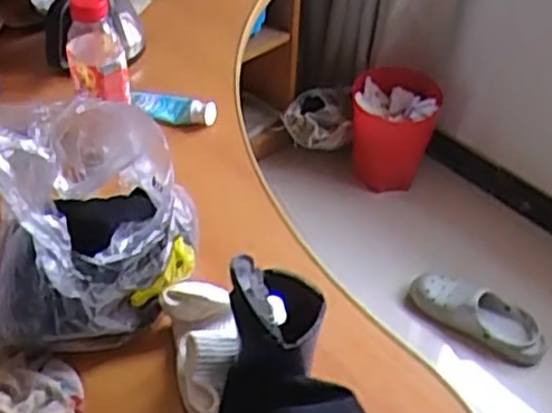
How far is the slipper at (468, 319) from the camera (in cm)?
158.3
